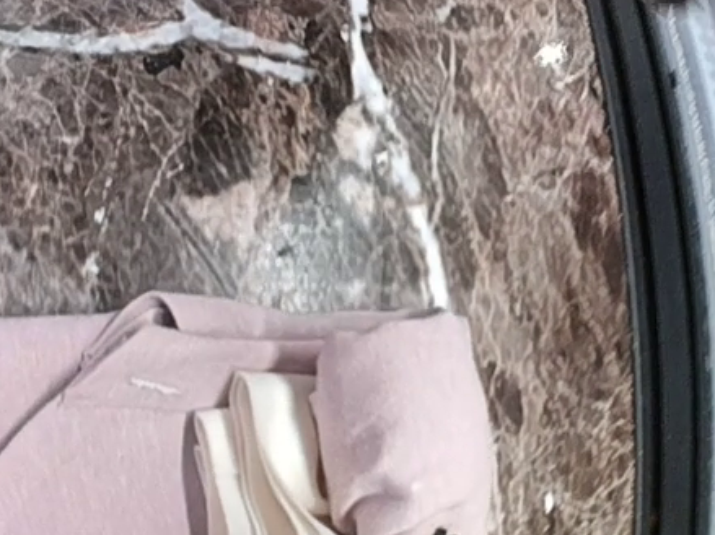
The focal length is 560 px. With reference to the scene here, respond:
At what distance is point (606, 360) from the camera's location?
5.97 inches

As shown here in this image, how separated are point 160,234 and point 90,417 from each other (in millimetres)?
34

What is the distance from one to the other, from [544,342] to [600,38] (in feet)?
0.39

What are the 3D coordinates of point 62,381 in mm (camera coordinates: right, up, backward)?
(-47, -18, -80)

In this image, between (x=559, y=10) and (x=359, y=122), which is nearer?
(x=359, y=122)

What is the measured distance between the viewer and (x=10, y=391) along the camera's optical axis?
0.07 metres

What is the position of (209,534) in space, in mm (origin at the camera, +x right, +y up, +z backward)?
(-26, -46, -88)

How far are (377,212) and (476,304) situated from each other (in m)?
0.03

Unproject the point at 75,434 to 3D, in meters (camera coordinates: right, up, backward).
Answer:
(-0.045, -0.027, -0.079)

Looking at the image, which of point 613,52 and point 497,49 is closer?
point 497,49

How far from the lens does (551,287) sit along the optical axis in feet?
0.47

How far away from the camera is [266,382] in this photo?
0.291ft

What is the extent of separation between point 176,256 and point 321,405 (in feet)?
0.12

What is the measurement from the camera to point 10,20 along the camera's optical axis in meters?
0.09

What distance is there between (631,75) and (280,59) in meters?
0.14

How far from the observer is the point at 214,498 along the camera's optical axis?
86mm

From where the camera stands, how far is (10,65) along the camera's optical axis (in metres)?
0.08

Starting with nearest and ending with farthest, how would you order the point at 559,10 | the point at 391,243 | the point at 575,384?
the point at 391,243 → the point at 575,384 → the point at 559,10

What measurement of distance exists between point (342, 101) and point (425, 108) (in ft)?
0.08

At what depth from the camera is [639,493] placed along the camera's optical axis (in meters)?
0.15

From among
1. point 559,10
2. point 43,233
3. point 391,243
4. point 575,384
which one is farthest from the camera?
point 559,10

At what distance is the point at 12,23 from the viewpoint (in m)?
0.09

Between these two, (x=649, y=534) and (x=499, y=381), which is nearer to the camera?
(x=499, y=381)
